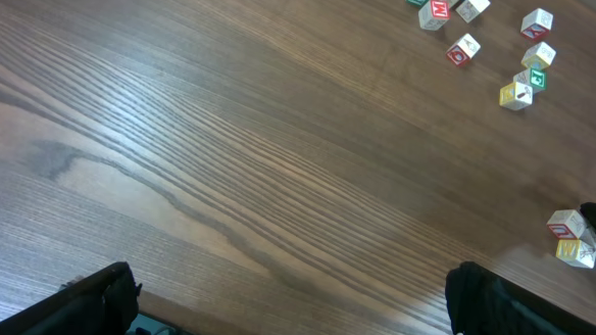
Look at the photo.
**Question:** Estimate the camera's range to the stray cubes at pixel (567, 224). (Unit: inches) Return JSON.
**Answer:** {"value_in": 18.2}

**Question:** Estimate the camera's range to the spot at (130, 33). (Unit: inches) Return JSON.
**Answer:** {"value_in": 16.2}

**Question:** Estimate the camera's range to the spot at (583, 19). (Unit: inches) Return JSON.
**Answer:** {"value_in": 22.8}

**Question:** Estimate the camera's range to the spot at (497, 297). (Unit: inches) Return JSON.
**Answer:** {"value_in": 3.0}

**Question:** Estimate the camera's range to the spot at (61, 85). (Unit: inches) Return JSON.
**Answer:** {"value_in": 15.1}

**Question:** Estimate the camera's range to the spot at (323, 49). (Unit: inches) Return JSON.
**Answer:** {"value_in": 18.2}

